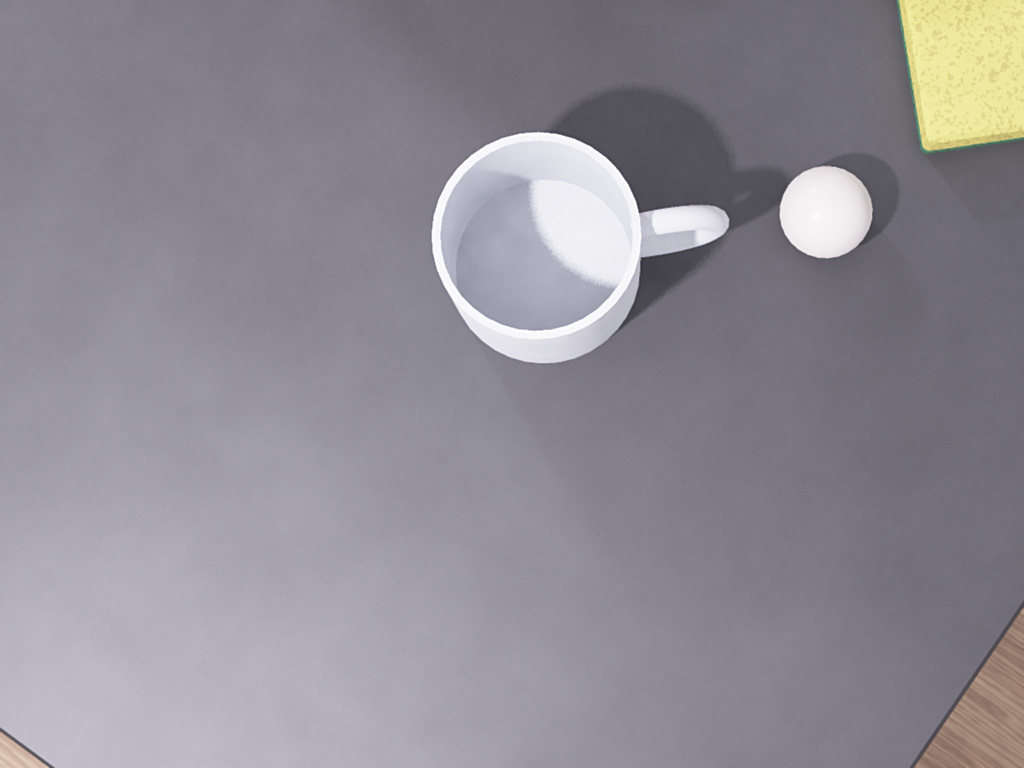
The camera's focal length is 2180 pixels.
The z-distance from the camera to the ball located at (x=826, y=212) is 35.0 inches.
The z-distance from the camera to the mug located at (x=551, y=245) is 36.5 inches.
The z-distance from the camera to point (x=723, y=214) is 34.3 inches.
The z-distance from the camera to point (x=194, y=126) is 37.2 inches.
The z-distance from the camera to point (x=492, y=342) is 35.5 inches.
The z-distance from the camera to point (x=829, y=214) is 35.0 inches.
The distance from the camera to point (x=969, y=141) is 35.9 inches.
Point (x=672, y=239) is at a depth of 35.6 inches.
